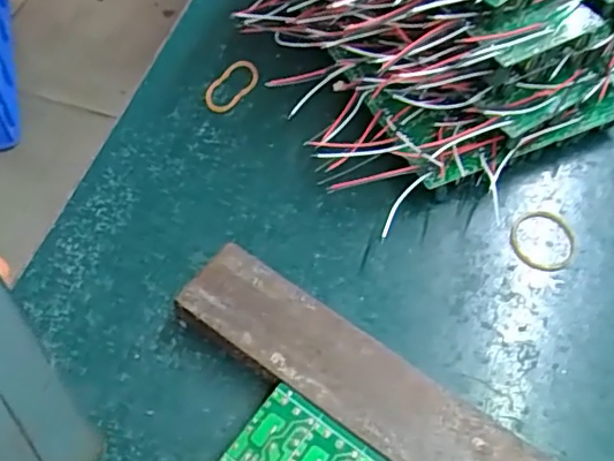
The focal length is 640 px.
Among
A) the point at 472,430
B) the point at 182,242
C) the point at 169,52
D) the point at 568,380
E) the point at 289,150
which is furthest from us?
the point at 169,52

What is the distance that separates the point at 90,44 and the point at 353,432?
137.1 cm

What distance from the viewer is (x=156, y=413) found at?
0.24 m

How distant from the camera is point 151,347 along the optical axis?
0.26 m

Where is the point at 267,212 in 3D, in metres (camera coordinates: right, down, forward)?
(-0.018, -0.008, 0.297)

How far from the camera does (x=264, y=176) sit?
307 millimetres

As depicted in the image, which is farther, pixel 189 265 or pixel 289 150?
pixel 289 150

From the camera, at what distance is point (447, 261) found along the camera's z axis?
11.19 inches

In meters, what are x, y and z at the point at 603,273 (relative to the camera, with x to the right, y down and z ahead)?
(0.129, 0.019, 0.281)

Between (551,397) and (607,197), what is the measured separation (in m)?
0.11

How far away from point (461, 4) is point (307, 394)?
0.549 ft

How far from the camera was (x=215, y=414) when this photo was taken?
242 mm

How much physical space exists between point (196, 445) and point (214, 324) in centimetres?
4.5

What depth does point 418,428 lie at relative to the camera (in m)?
0.23

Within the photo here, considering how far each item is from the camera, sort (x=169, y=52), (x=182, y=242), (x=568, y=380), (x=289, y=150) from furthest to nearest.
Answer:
(x=169, y=52), (x=289, y=150), (x=182, y=242), (x=568, y=380)

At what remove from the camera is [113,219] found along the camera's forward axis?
0.954 ft

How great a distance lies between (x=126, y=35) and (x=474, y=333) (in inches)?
51.46

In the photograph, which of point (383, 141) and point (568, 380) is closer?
point (568, 380)

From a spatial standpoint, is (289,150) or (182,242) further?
(289,150)

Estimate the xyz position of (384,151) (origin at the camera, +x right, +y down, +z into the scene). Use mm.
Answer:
(36, -36, 297)

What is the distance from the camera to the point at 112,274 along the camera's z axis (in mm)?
274

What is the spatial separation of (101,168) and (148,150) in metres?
0.02

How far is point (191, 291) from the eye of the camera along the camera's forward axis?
0.25 metres
